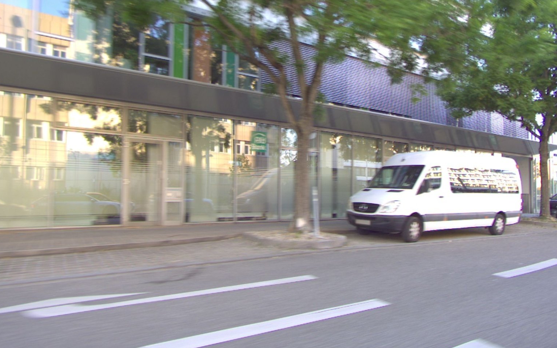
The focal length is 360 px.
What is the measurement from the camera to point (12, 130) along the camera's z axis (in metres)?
9.36

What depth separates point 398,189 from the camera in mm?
9857

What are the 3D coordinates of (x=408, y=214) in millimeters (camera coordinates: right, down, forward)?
(3533, 1073, 9849)

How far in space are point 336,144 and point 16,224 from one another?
458 inches

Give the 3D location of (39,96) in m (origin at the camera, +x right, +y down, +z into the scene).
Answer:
(-6.58, -2.06, 9.70)

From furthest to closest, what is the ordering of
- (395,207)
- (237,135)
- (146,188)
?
(237,135) → (146,188) → (395,207)

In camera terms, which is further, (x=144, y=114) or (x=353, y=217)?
(x=144, y=114)

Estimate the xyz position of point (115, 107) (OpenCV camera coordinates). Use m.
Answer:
(-5.18, -2.02, 11.21)

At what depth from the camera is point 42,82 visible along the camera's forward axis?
918cm

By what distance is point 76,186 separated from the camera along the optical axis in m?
9.89

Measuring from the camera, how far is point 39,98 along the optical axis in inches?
383

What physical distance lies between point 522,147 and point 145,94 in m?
21.8

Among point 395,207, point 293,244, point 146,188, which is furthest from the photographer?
point 146,188

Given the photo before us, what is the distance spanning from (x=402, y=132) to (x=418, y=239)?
317 inches

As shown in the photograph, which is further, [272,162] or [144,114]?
[272,162]

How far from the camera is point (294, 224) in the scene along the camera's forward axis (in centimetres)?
892

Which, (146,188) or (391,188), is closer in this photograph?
(391,188)

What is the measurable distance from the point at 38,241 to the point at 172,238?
280cm

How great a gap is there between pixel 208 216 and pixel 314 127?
17.9ft

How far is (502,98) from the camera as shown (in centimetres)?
1278

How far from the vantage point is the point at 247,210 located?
1314cm

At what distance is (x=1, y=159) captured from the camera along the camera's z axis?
9.02 meters

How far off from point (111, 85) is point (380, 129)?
10.9 metres
